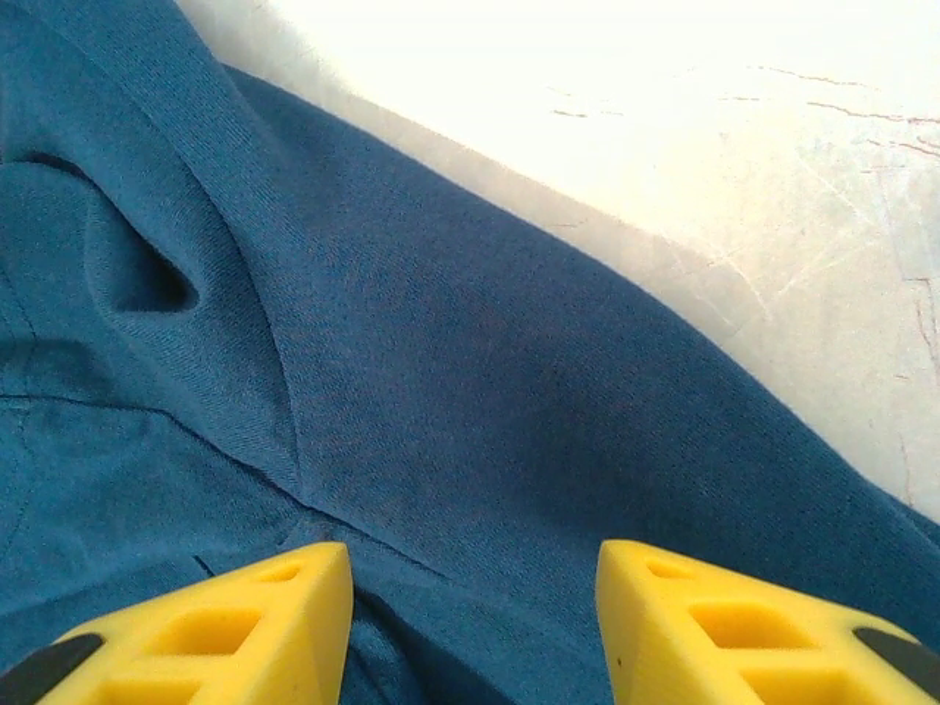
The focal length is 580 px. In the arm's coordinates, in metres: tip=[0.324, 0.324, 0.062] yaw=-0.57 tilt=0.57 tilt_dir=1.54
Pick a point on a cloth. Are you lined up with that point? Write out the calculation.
Cloth: at (279, 341)
Where the gripper would land: (510, 529)
Offset right in the image ≈ -0.048 m
Offset up in the image ≈ 0.038 m
Image right, in the arm's axes = (cos(yaw), sin(yaw)) = (cos(-0.57), sin(-0.57)) = (0.842, -0.540)
Image up, in the arm's axes = (-sin(yaw), cos(yaw)) = (0.540, 0.842)
Move = offset right × image right + offset up × image up = -0.048 × (0.842, -0.540) + 0.038 × (0.540, 0.842) = (-0.020, 0.058) m
New position = tip + move = (0.324, 0.324) + (-0.020, 0.058) = (0.304, 0.382) m
Distance to move = √((-0.020)² + 0.058²) = 0.061 m
Lined up (within 0.02 m)? 0.061 ≥ 0.02, so no
